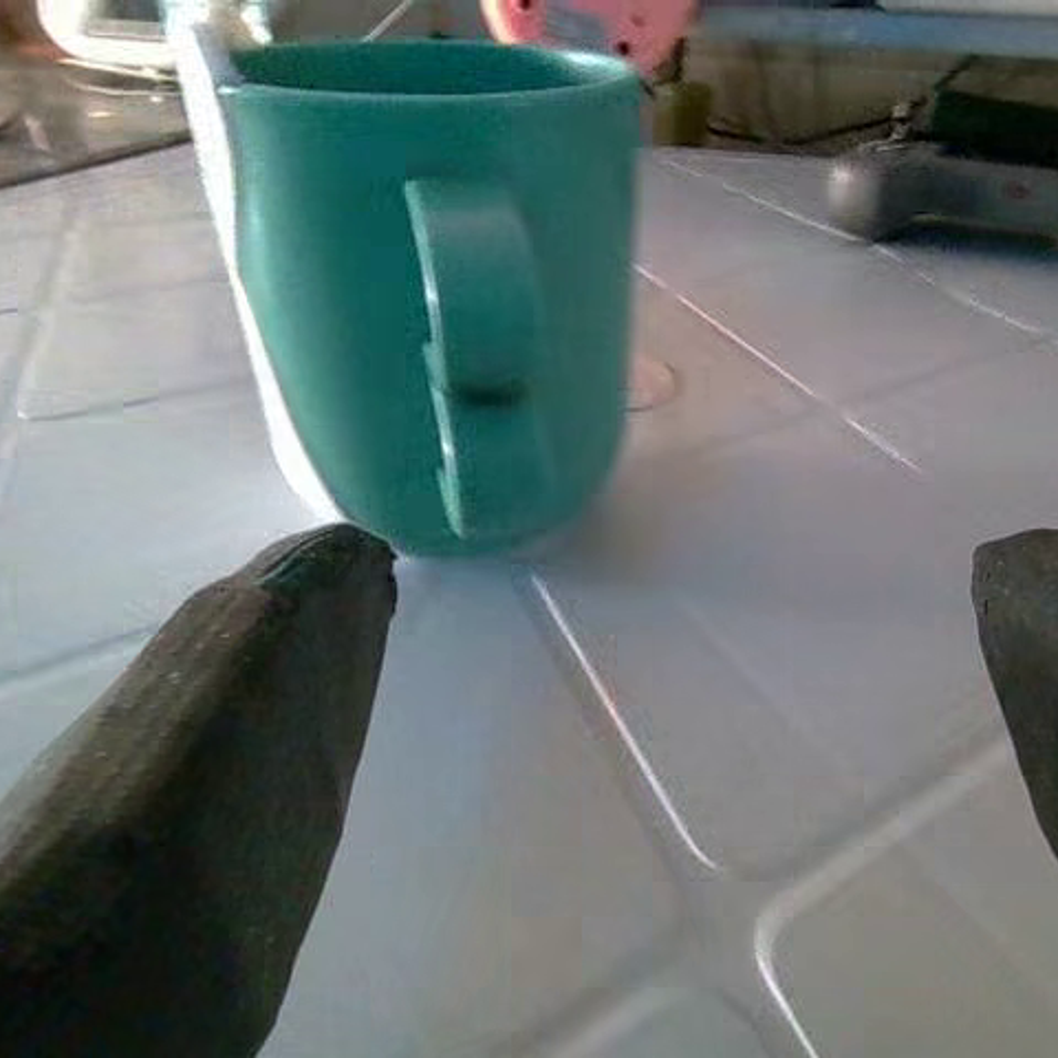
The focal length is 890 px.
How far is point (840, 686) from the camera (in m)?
0.159
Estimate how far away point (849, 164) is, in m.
0.382
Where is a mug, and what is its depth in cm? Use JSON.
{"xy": [444, 287], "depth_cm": 12.1}
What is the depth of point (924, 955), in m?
0.116
